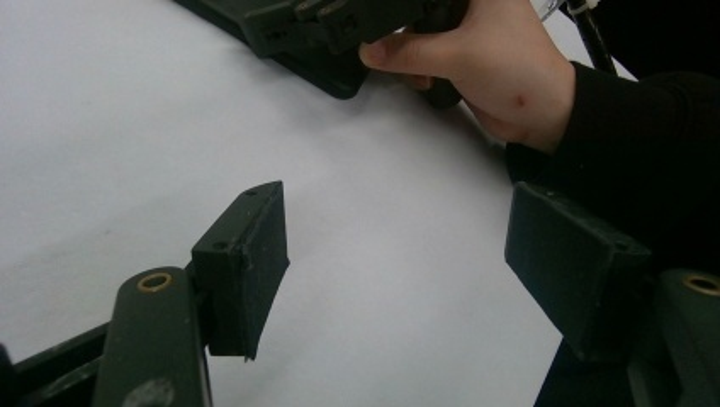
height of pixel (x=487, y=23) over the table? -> approx. 72 mm
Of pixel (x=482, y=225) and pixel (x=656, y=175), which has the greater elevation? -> pixel (x=656, y=175)
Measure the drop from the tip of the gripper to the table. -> approx. 75 mm
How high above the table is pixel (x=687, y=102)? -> approx. 95 mm
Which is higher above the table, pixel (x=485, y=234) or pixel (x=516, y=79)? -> pixel (x=516, y=79)
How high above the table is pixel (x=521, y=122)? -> approx. 44 mm
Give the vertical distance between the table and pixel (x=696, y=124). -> approx. 92 mm
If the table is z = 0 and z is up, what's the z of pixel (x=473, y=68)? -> approx. 57 mm
